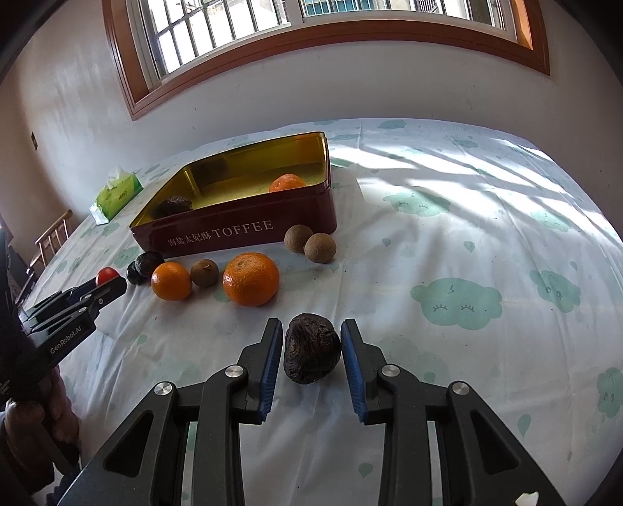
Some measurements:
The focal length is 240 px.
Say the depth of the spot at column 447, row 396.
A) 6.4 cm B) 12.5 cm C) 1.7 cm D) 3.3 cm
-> A
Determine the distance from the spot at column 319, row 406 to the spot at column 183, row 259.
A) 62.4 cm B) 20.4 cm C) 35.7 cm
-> B
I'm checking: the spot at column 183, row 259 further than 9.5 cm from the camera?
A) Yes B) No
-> A
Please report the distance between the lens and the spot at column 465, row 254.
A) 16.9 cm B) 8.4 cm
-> A
